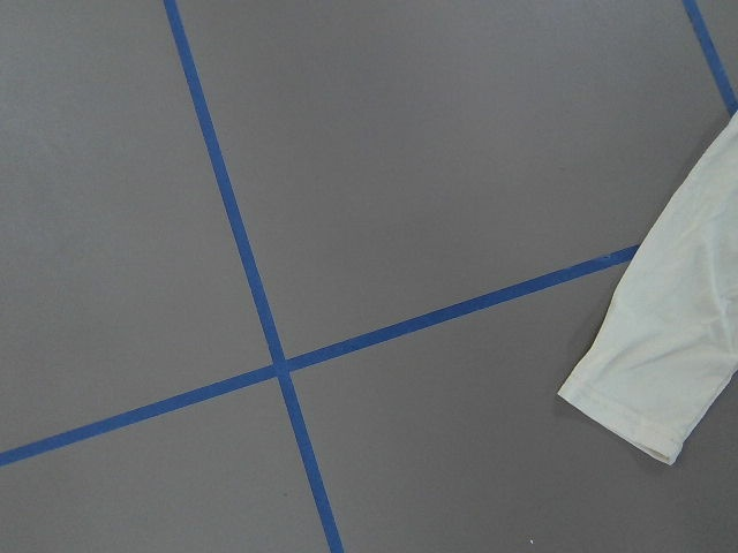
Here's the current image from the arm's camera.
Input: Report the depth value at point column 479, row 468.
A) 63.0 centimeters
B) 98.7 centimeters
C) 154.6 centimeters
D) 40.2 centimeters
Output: D
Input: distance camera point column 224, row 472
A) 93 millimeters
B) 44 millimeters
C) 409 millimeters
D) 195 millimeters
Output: C
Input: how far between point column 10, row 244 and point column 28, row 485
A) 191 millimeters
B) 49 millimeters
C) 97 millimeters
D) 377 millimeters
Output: A
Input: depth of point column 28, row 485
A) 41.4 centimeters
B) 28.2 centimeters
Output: A
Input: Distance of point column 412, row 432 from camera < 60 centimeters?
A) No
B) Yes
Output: B
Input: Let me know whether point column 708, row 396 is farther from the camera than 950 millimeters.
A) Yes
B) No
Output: B
